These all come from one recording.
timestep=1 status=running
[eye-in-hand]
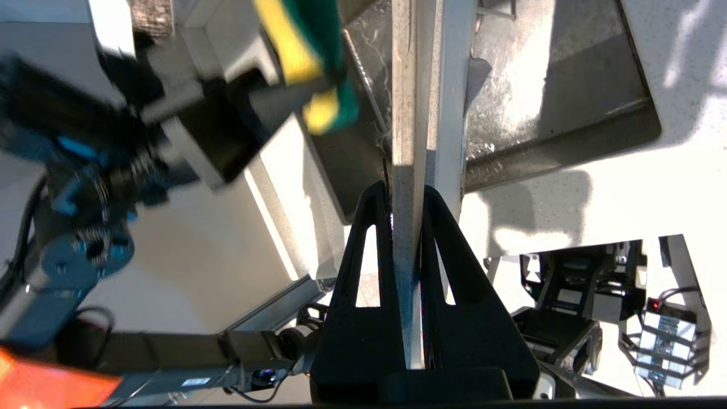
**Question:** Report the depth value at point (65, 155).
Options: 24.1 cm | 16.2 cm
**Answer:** 24.1 cm

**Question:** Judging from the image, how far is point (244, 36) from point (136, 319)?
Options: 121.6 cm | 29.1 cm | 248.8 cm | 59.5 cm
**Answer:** 59.5 cm

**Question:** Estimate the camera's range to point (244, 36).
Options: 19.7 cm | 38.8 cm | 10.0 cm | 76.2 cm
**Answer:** 76.2 cm

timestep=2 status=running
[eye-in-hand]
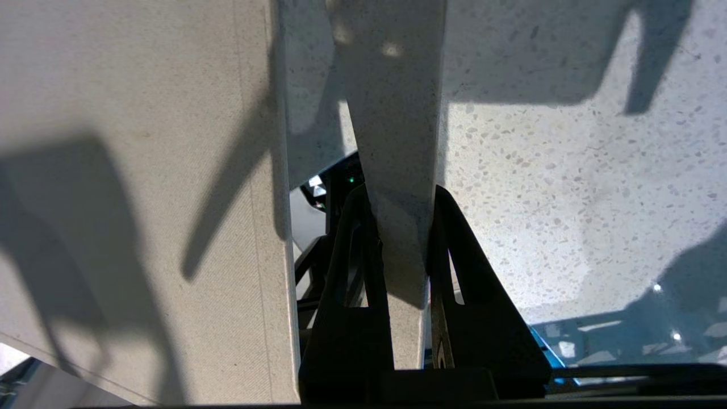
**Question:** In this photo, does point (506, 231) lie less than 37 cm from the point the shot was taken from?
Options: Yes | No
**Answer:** Yes

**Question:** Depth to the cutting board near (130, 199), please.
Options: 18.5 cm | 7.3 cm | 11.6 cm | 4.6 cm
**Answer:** 18.5 cm

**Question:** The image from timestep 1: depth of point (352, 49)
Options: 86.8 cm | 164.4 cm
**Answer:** 86.8 cm

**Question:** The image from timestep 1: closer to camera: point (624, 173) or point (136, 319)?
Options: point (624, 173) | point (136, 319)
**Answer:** point (624, 173)

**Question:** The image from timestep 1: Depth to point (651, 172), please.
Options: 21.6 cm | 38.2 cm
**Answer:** 38.2 cm

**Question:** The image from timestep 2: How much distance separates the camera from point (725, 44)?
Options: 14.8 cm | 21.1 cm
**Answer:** 14.8 cm

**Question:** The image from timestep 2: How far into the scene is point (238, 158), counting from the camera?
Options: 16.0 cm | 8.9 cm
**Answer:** 16.0 cm

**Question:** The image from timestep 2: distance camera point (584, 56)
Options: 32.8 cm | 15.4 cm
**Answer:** 15.4 cm

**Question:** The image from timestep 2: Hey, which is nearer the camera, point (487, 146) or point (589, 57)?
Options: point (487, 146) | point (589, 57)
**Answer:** point (589, 57)

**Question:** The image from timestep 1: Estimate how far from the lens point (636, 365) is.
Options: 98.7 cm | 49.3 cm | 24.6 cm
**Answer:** 98.7 cm

